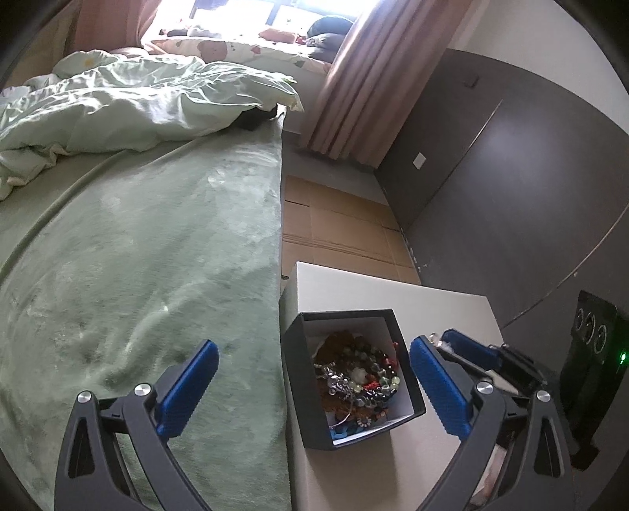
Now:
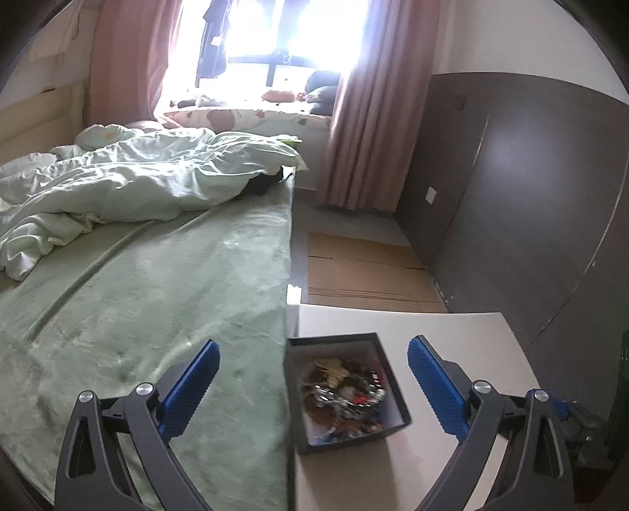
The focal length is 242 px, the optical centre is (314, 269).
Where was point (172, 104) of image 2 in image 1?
[162, 33]
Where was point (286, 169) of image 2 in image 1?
[280, 107]
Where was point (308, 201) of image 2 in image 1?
[290, 144]
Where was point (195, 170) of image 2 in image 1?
[182, 96]
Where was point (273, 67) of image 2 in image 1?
[277, 6]
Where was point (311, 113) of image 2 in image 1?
[311, 57]
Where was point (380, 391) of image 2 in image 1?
[395, 380]
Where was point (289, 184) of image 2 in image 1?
[280, 123]
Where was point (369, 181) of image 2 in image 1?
[357, 134]
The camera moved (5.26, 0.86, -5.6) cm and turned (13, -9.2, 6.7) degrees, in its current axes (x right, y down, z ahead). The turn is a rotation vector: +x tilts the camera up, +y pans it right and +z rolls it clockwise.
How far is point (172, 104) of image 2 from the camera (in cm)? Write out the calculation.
Same point in image 1: (162, 33)
Lens distortion: too large to triangulate
Depth ≈ 153.6 cm
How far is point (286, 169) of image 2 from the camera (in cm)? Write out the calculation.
Same point in image 1: (280, 107)
Lens distortion: too large to triangulate
Depth ≈ 89.1 cm
